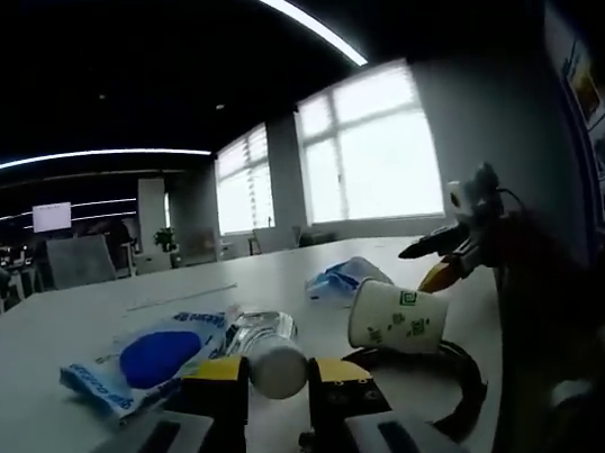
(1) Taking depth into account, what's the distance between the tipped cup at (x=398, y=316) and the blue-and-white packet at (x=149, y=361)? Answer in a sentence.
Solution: I get 242 millimetres.
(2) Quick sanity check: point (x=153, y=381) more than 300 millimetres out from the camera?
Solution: No.
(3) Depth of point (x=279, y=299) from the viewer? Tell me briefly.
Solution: 436 millimetres from the camera.
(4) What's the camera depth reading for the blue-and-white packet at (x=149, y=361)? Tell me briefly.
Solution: Estimated at 174 millimetres.
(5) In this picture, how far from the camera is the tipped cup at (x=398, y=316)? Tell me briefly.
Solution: 174 millimetres, roughly.
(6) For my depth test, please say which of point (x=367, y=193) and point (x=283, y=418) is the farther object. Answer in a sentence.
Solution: The farther one is point (x=367, y=193).
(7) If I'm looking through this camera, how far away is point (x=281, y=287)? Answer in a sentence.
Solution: Point (x=281, y=287) sits about 537 millimetres away.
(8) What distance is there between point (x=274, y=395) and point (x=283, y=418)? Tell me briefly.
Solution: Roughly 69 millimetres in a straight line.
